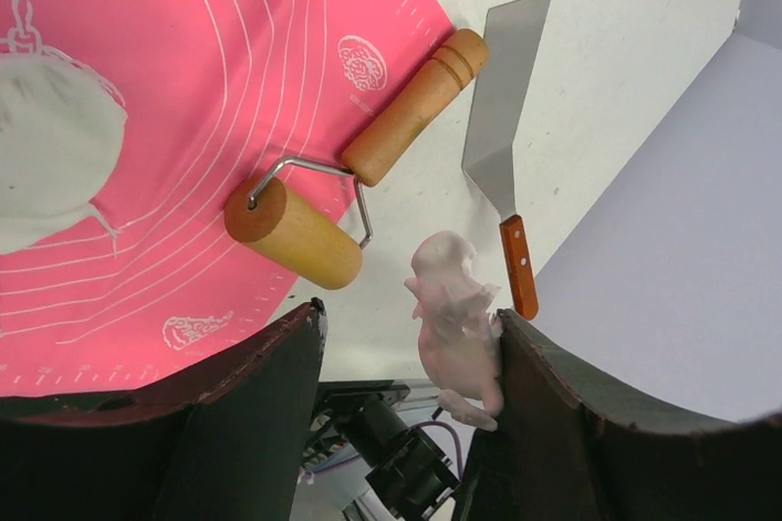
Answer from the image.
> Bucketing x into two bins where bin 0 is the left half, which does the thin white dumpling wrapper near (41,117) fall in, column 0 or column 1?
column 0
> Which way, left or right, would I slide the gripper in a photo edit to move it away from the thin white dumpling wrapper?
right
> Moving straight at a fixed speed, which of the thin white dumpling wrapper or the wooden rolling pin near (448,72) would take the camera more seconds to touch?
the wooden rolling pin
